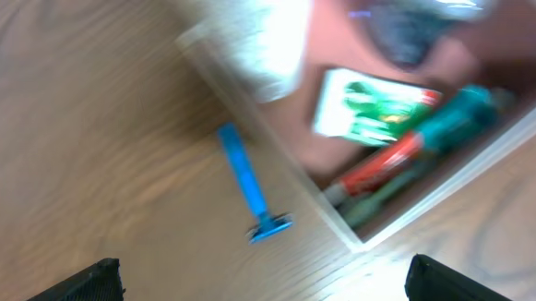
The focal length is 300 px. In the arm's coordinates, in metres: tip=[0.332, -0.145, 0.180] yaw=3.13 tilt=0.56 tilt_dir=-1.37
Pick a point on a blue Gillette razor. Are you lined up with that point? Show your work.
Blue Gillette razor: pixel (272, 224)
Going straight down, the gripper lands at: (282, 222)
Offset right in the image ≈ -0.009 m
Offset up in the image ≈ -0.003 m
Image right, in the arm's axes = (cos(yaw), sin(yaw)) = (cos(3.13), sin(3.13)) = (-1.000, 0.012)
Image up, in the arm's axes = (-sin(yaw), cos(yaw)) = (-0.012, -1.000)
Move = offset right · image right + offset up · image up = -0.009 · (-1.000, 0.012) + (-0.003) · (-0.012, -1.000) = (0.009, 0.003) m
Goal = tip + move = (0.332, -0.145) + (0.009, 0.003) = (0.341, -0.142) m
Length of the move = √(0.009² + 0.003²) = 0.009 m
Lined up (within 0.02 m)? 0.009 < 0.02, so yes
